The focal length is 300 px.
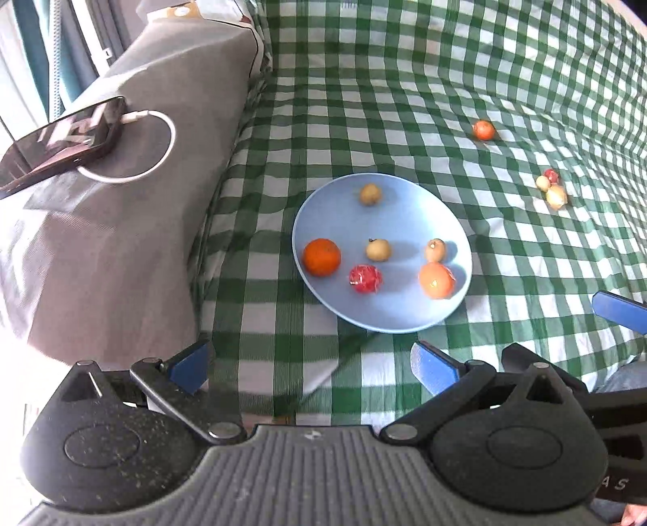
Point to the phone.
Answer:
[61, 142]

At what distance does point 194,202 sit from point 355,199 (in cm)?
17.9

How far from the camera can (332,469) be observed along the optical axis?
4.6 cm

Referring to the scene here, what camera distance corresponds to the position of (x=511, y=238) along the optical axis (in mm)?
339

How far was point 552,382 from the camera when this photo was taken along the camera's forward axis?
2.68 inches

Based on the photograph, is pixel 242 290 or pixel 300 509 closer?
pixel 300 509

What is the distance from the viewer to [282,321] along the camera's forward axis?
0.28 metres

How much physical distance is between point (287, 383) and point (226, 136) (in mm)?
294

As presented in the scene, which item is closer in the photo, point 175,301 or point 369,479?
point 369,479

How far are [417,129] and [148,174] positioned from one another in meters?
0.40

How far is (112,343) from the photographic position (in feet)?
0.54

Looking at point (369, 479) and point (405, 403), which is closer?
point (369, 479)

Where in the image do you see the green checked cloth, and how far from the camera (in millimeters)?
(364, 101), 460 millimeters

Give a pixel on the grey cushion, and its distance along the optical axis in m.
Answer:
[134, 227], 0.189 m

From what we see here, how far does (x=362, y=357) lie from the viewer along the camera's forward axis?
26.7cm

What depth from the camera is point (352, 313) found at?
0.27 m

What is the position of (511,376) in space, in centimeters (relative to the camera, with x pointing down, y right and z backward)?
(3.6, 6.7, -8.2)

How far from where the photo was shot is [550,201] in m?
0.37

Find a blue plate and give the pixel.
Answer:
(320, 291)

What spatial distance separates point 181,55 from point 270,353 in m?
0.34

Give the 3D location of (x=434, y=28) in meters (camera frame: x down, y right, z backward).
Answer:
(-0.480, 0.237, -0.417)

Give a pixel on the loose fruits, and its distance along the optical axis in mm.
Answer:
[552,188], 361 mm
